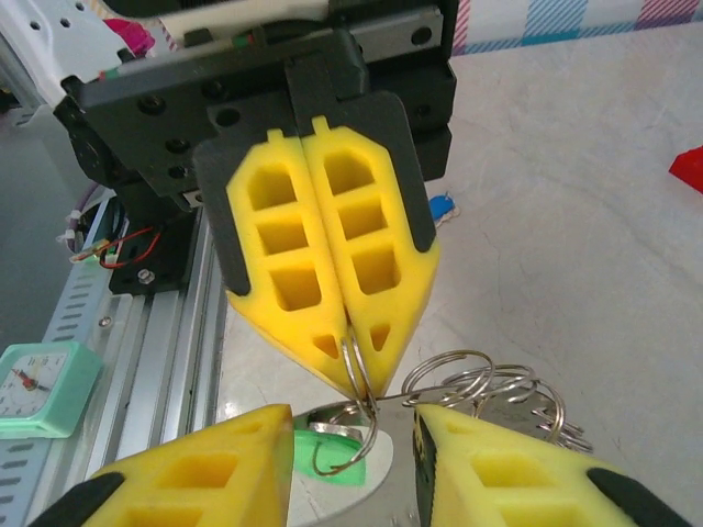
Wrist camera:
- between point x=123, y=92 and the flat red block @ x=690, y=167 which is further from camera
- Looks like the flat red block @ x=690, y=167.
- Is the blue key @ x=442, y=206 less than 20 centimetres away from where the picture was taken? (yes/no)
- no
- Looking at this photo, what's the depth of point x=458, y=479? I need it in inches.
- About 2.4 inches from the camera.
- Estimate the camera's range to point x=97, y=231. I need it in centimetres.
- Around 44.1 centimetres.
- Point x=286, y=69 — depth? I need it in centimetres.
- The camera is 10.7 centimetres from point x=286, y=69.
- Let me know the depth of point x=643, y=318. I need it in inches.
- Roughly 12.4 inches.
